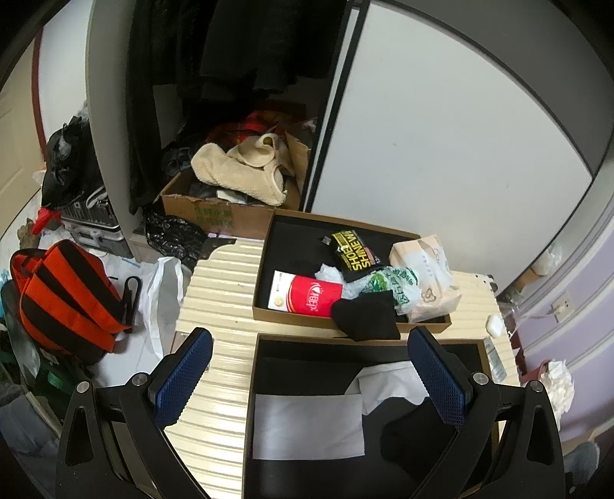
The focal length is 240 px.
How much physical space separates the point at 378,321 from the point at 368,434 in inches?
6.08

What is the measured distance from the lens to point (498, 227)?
428 mm

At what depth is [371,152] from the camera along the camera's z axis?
0.357 meters

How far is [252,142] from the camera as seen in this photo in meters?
0.564

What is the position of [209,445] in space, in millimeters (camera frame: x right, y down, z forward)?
(-119, 223, 196)

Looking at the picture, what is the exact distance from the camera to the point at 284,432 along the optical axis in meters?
0.221

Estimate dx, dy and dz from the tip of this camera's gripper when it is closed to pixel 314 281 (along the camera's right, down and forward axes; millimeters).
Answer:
(7, -4, 189)

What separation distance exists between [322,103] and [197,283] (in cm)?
36.6

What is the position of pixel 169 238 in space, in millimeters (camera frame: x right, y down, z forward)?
(-392, -57, 575)

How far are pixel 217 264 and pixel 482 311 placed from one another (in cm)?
55.2

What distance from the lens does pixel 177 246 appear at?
22.51 inches

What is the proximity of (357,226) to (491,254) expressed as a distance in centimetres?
39.5

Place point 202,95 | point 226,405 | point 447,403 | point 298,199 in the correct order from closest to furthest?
point 447,403
point 226,405
point 202,95
point 298,199

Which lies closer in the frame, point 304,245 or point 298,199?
point 304,245

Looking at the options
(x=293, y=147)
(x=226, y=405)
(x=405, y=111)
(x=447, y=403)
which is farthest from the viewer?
(x=293, y=147)

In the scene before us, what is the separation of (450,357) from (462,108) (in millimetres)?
394

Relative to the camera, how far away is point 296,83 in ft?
2.327

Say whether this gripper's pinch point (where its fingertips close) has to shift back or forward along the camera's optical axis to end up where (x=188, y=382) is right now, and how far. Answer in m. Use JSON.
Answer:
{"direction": "back", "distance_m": 0.055}

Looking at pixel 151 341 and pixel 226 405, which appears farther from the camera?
pixel 151 341

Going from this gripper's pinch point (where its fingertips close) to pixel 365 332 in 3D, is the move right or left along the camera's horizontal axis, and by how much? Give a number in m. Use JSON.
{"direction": "right", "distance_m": 0.061}

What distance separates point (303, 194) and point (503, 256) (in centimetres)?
57.1

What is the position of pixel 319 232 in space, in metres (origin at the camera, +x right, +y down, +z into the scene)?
(0.019, -0.051, 0.455)

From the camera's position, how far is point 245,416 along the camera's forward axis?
0.233 m

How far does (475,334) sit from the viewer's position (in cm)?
36.9

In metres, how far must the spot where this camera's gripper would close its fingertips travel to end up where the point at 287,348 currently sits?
0.141

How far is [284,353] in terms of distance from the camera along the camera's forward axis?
0.270 metres

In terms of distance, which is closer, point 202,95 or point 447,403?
point 447,403
